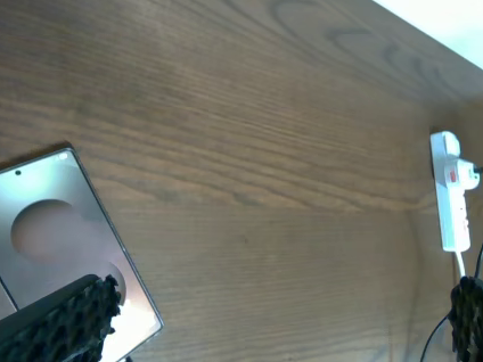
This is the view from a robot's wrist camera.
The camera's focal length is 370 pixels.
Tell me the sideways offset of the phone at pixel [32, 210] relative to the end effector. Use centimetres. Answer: left 17.6 cm
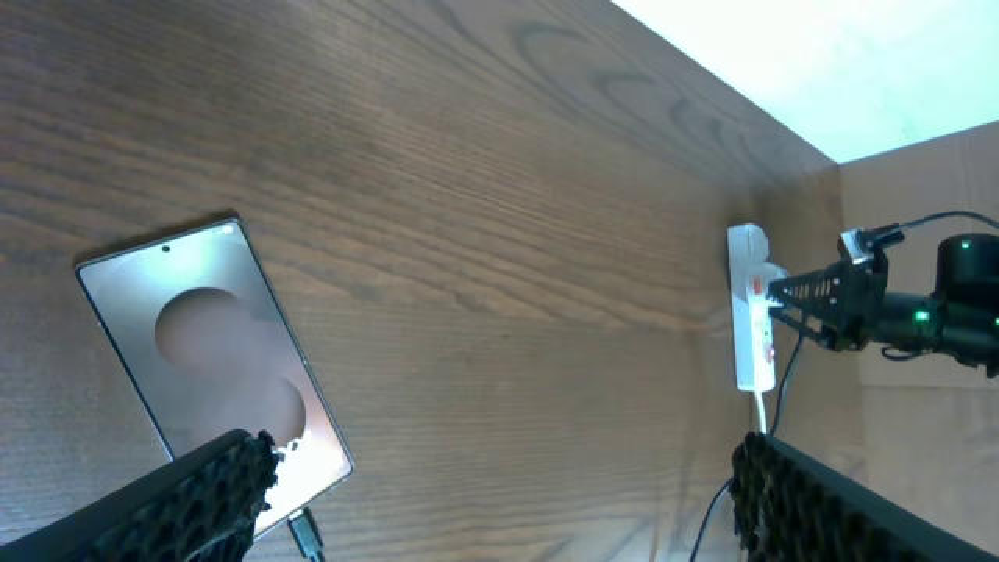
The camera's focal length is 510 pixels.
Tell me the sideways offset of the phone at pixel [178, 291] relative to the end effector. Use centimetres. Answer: left 16.4 cm
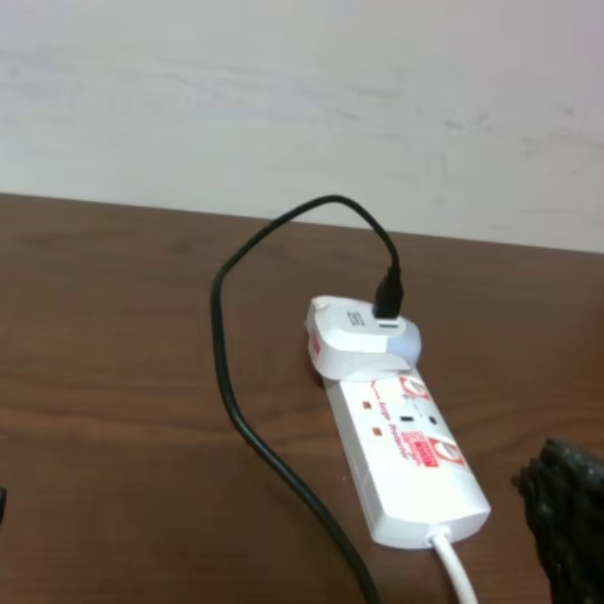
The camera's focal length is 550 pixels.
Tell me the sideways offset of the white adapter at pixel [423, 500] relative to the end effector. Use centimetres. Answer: right 8.8 cm
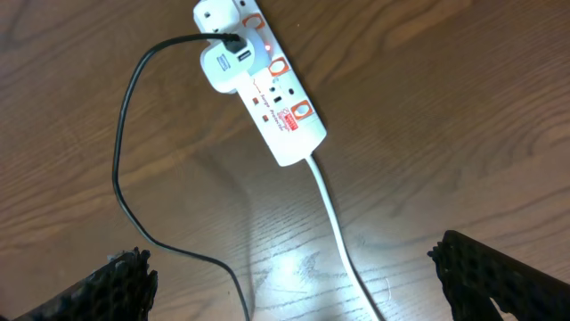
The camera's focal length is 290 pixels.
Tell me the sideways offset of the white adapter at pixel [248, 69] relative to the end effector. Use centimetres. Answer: left 3.6 cm
